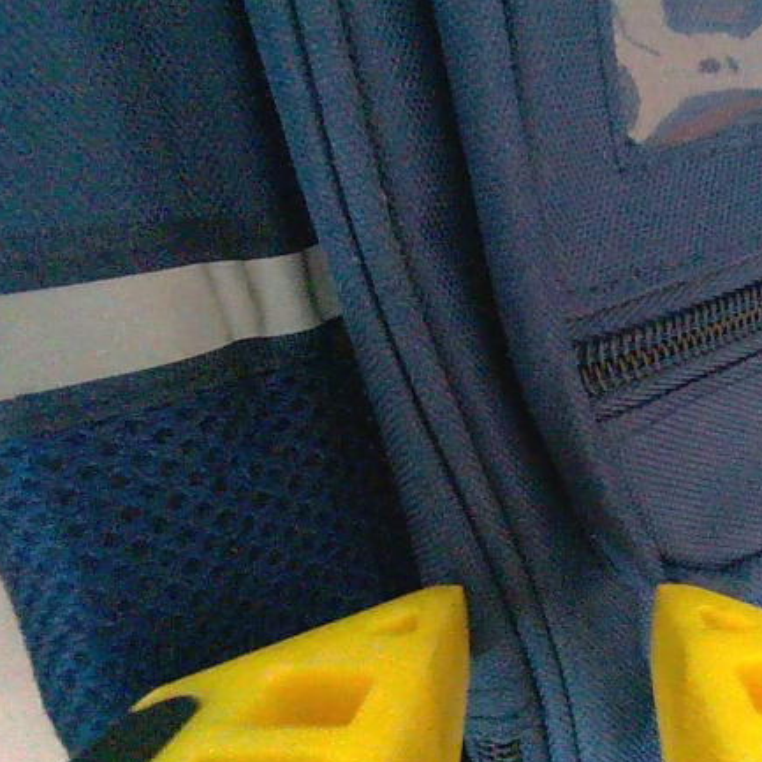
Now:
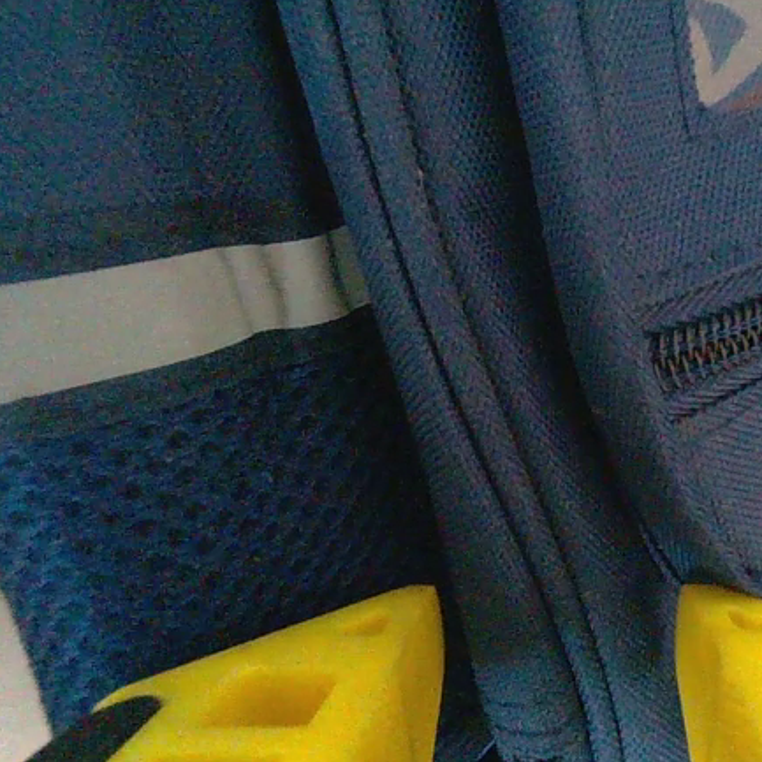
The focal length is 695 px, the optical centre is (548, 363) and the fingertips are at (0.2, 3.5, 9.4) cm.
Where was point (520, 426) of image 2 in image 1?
[476, 425]
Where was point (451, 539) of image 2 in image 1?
[417, 532]
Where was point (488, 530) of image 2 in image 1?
[449, 523]
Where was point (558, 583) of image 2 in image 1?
[514, 574]
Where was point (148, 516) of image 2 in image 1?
[134, 504]
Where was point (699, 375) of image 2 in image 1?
[624, 380]
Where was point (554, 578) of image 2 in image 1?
[509, 568]
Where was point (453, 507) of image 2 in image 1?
[417, 501]
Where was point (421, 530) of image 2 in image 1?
[389, 524]
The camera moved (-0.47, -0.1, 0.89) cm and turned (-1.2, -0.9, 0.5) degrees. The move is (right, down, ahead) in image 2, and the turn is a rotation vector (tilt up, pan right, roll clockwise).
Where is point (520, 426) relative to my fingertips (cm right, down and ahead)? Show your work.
In image 1: (476, 425)
Lens distortion: small
With the camera's turn undone = (476, 425) rotated by (1.2, 0.9, -0.5) degrees = (488, 411)
Shift in x = 488 - 520 = -32 px
Pixels from centre = 488 - 548 = -60 px
Depth = (focal length * move right - pixels from centre * move ahead) / shift = (695 * (-0.47) - (-60) * 0.89) / (-32) = (-326.65 - (-53.4)) / (-32) = -273.25 / (-32) = 8.5 cm
Right of the camera = (x - centre x) * depth / focal length = (520 - 548) * 8.5 / 695 = -0.3 cm
Down from the camera = (y - centre y) * depth / focal length = (426 - 363) * 8.5 / 695 = 0.8 cm
From the fingertips = (right, down, depth) - fingertips = (-0.3, 0.8, 8.5) - (0.2, 3.5, 9.4) = (-0.5, -2.7, -0.9) cm
Between the fingers? no
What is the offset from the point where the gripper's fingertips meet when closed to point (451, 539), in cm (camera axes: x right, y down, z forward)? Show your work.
In image 1: (417, 532)
Lens distortion: small
With the camera's turn undone = (417, 532) rotated by (1.2, 0.9, -0.5) degrees = (430, 517)
Shift in y = 517 - 539 = -22 px
Pixels from centre = 517 - 363 = 154 px
Depth = (focal length * move down - pixels from centre * move ahead) / shift = (695 * (-0.1) - 154 * 0.89) / (-22) = (-69.5 - 137.06) / (-22) = -206.56 / (-22) = 9.4 cm
Right of the camera = (x - centre x) * depth / focal length = (451 - 548) * 9.4 / 695 = -1.3 cm
Down from the camera = (y - centre y) * depth / focal length = (539 - 363) * 9.4 / 695 = 2.4 cm
From the fingertips = (right, down, depth) - fingertips = (-1.3, 2.4, 9.4) - (0.2, 3.5, 9.4) = (-1.5, -1.1, 0.0) cm
Between the fingers? maybe
